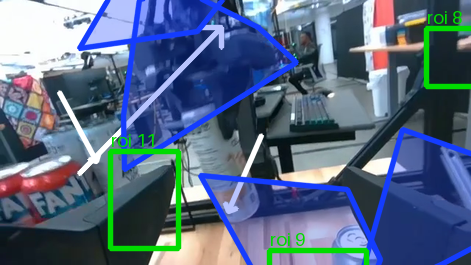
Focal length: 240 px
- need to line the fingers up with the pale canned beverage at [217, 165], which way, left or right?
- Left.
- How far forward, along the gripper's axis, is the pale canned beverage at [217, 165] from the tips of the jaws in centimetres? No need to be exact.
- 16 centimetres.
